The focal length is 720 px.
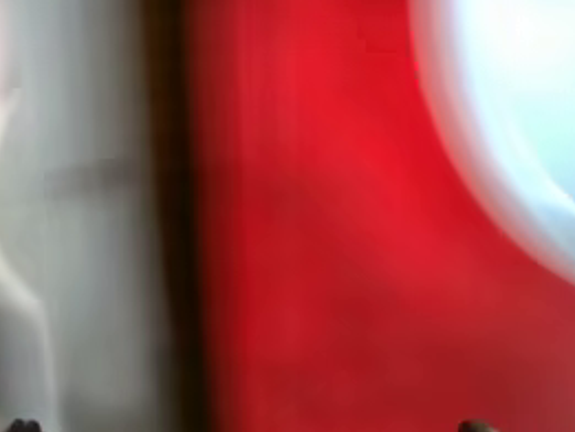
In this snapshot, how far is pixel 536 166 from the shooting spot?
0.210m

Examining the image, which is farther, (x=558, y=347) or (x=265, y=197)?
(x=558, y=347)

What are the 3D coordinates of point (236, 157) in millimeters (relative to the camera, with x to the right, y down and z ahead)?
(-14, -16, 199)

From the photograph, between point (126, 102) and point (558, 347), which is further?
point (558, 347)

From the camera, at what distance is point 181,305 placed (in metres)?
0.204

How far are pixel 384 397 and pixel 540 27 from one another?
118mm

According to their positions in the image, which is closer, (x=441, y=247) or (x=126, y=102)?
(x=126, y=102)

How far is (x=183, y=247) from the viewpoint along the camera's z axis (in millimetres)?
200

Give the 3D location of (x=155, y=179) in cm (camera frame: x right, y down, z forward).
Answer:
(-3.6, -1.0, 19.5)

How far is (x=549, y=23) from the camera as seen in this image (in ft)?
0.669

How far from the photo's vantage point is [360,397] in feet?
0.724

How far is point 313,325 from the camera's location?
0.213m

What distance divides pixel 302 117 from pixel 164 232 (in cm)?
5.0

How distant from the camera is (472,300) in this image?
220 millimetres

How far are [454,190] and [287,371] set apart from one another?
7.3 cm

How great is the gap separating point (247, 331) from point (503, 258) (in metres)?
0.080

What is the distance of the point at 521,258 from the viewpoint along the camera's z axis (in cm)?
22.0

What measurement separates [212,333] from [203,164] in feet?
0.163

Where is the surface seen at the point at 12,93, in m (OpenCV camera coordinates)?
(-0.071, -0.031, 0.180)

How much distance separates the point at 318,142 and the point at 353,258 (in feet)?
0.119

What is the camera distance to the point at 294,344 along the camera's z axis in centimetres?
21.3
